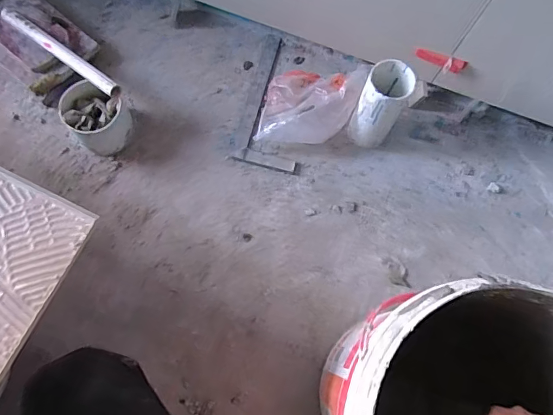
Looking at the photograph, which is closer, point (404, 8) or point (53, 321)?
point (53, 321)

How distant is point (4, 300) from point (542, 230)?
2.854 ft

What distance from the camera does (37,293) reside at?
39.1 centimetres

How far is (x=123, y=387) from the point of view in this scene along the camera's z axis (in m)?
0.485

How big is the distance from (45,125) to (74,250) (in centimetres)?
54.2

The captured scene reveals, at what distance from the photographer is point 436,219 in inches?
32.47

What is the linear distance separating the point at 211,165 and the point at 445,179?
45.4 centimetres

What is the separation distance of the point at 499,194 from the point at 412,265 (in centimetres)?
22.7

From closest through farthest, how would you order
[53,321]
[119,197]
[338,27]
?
[53,321]
[119,197]
[338,27]

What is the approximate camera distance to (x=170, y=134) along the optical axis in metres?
0.841

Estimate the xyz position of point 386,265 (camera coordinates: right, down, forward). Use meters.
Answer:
(0.200, 0.107, 0.791)

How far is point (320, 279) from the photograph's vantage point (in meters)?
0.771

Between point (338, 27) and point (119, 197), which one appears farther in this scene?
point (338, 27)

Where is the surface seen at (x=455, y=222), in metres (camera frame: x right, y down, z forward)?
(0.339, 0.028, 0.825)

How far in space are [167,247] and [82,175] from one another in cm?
21.8

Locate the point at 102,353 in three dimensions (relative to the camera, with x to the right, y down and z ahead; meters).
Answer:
(-0.214, 0.180, 0.516)

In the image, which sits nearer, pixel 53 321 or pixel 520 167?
pixel 53 321

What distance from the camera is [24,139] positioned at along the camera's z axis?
2.679 feet

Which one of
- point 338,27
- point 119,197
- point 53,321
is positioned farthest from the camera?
point 338,27

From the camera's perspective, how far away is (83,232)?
0.414m

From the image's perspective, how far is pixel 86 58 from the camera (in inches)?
32.51

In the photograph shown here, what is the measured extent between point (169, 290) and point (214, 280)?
8.1cm

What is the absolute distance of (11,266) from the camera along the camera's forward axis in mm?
398
